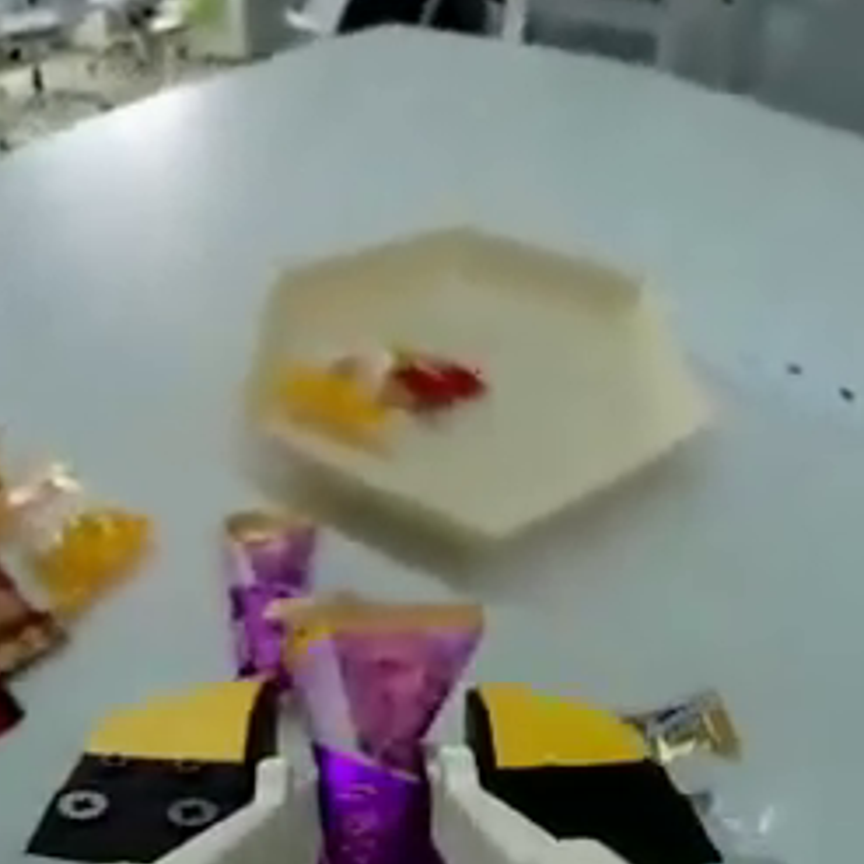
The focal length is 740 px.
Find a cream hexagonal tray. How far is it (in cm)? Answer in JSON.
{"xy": [592, 425], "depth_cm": 32.5}
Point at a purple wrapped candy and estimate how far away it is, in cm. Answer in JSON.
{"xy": [383, 704], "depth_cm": 11.1}
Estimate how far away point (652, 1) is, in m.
1.700
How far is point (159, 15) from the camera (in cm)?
409.3
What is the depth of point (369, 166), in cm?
59.0
